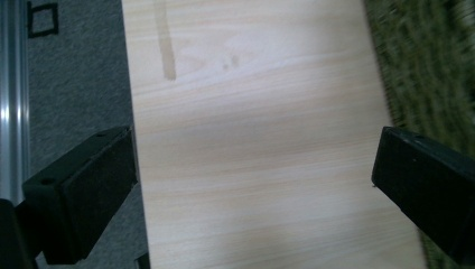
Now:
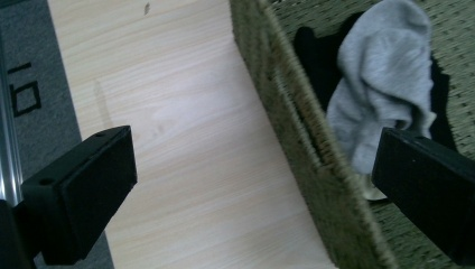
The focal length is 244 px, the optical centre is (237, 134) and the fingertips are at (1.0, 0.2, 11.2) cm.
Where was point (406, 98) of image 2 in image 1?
out of view
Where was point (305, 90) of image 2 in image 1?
out of view
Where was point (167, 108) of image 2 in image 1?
[247, 35]
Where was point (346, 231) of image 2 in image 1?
out of view
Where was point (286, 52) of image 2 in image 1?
out of view
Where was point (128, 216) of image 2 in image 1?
[173, 165]
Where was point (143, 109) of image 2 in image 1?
[215, 30]
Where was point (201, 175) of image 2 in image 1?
[278, 131]
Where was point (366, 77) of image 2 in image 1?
out of view
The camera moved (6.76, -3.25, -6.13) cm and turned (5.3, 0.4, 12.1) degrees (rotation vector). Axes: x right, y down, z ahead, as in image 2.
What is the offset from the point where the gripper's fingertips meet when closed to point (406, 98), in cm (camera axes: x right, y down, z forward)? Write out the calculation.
Same point in image 1: out of view, so can't triangulate
Estimated depth ≈ 17.4 cm
Right of the camera = (x - centre x) × depth / focal length = (406 - 237) × 17.4 / 244 = 12.1 cm
Down from the camera = (y - centre y) × depth / focal length = (98 - 134) × 17.4 / 244 = -2.6 cm
From the fingertips = (right, down, depth) - fingertips = (12.1, -2.6, 17.4) - (1.0, 0.2, 11.2) = (11.1, -2.8, 6.2) cm
Is that point where the fingertips would close? no
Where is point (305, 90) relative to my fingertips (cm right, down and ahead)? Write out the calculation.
Same point in image 1: out of view, so can't triangulate
Estimated depth ≈ 13.6 cm
Right of the camera = (x - centre x) × depth / focal length = (305 - 237) × 13.6 / 244 = 3.8 cm
Down from the camera = (y - centre y) × depth / focal length = (90 - 134) × 13.6 / 244 = -2.5 cm
From the fingertips = (right, down, depth) - fingertips = (3.8, -2.5, 13.6) - (1.0, 0.2, 11.2) = (2.8, -2.7, 2.4) cm
Is that point where the fingertips would close? no
